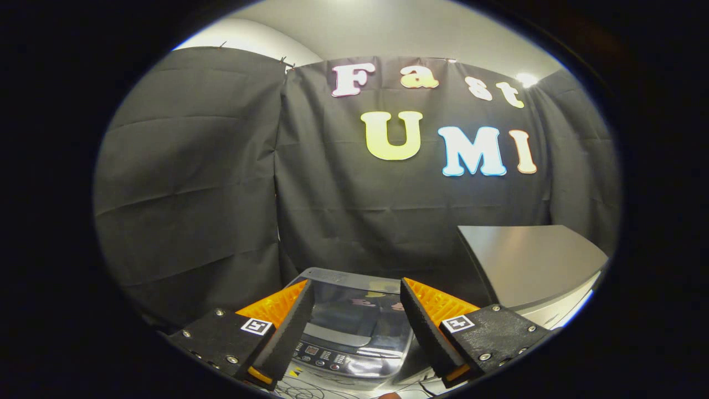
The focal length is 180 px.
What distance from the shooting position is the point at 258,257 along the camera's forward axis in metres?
0.500

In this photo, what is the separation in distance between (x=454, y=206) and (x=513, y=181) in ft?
0.680

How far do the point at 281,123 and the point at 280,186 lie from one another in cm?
24.7

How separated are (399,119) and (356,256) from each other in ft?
1.545

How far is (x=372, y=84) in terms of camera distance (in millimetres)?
391

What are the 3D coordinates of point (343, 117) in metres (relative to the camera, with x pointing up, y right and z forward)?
(0.286, -0.046, 0.450)

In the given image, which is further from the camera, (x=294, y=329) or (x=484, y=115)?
(x=484, y=115)

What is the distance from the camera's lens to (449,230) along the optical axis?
1.467 ft

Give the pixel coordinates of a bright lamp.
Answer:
[526, 79]

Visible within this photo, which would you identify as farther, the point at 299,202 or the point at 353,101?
the point at 299,202

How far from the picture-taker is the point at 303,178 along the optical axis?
1.720 ft

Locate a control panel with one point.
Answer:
(327,354)

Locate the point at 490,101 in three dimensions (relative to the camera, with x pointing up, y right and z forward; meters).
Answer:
(0.334, 0.362, 0.313)

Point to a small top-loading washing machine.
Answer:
(354,333)

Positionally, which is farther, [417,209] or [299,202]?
[299,202]

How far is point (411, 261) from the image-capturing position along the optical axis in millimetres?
498

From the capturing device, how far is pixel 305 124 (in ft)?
1.579

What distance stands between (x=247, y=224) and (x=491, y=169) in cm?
71.7

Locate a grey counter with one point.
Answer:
(526,260)

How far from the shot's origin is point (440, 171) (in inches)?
16.62

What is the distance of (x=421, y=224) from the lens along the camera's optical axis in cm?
46.5
